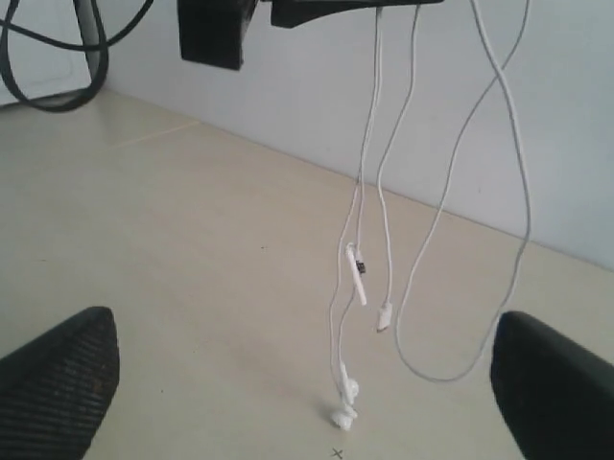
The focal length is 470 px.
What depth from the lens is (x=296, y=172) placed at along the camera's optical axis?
774mm

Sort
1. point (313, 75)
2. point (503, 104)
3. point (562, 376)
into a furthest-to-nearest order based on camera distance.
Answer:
point (313, 75)
point (503, 104)
point (562, 376)

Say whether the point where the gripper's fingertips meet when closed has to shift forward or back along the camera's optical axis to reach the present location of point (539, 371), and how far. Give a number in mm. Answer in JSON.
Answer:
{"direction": "back", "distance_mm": 20}

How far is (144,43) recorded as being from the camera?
3.417 feet

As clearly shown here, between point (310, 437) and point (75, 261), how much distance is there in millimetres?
362

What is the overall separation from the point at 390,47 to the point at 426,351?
1.280ft

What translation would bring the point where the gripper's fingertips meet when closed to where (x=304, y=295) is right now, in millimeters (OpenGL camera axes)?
(-1, -58, -384)

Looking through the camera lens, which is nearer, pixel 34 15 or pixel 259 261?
pixel 259 261

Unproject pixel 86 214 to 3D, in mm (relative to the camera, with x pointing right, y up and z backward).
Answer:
(-305, -4, -664)

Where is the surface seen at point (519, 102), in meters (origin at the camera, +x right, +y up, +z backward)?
(0.239, 0.122, -0.533)

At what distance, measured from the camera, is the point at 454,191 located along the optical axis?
633 mm

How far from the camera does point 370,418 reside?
37.4 centimetres

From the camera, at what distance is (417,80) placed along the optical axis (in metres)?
0.611

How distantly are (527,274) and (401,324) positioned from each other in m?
0.170

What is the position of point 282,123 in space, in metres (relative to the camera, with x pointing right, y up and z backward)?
(-0.040, 0.153, -0.821)

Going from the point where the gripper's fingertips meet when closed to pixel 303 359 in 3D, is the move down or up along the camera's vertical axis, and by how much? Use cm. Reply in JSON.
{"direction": "down", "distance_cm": 10.2}

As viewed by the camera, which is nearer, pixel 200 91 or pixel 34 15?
pixel 200 91

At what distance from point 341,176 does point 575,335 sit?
1.317 ft

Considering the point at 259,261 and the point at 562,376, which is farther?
the point at 259,261

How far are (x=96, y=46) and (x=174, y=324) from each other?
924 mm

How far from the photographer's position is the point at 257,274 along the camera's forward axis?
536mm

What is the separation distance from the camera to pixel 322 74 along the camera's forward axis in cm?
71.8

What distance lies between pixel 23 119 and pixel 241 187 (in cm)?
61.0

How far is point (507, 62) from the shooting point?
526 mm

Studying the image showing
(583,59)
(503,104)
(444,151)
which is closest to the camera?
(583,59)

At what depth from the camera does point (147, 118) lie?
3.334ft

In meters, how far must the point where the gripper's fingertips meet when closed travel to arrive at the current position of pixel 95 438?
0.324
